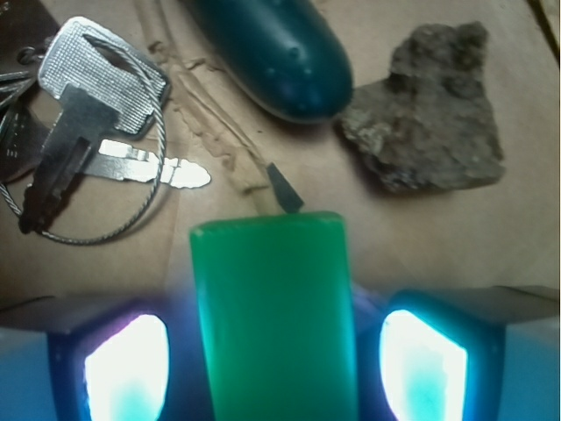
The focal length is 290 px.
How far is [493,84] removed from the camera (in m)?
0.075

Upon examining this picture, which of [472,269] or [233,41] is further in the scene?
[472,269]

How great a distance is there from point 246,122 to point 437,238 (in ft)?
0.192

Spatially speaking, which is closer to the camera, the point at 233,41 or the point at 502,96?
the point at 233,41

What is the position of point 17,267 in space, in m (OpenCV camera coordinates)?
(-0.061, 0.013, 0.065)

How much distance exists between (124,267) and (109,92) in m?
0.040

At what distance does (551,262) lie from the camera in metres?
0.080

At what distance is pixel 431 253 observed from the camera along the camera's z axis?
3.00 inches

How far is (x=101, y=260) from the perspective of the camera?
0.067 metres

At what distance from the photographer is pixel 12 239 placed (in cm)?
6.5

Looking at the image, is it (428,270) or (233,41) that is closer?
(233,41)

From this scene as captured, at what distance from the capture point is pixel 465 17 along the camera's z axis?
0.240 ft

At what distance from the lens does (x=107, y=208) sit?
0.217 feet

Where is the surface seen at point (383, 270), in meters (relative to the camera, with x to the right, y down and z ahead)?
(0.031, 0.015, 0.075)

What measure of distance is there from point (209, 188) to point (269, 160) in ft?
0.051

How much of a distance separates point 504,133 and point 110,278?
11.2 cm

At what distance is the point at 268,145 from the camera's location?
0.228 feet

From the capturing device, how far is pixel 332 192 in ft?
0.236

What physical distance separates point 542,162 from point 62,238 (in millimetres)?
132

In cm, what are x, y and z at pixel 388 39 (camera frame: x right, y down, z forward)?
(3.2, -4.5, 7.2)
